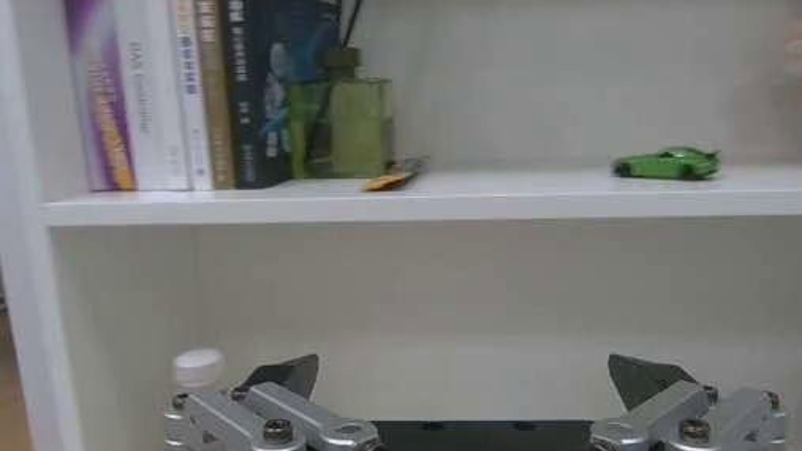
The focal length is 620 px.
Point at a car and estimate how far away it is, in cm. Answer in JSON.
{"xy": [665, 163], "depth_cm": 48.9}
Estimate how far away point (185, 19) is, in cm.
49.6
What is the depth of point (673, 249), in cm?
68.3
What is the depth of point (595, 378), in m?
0.722
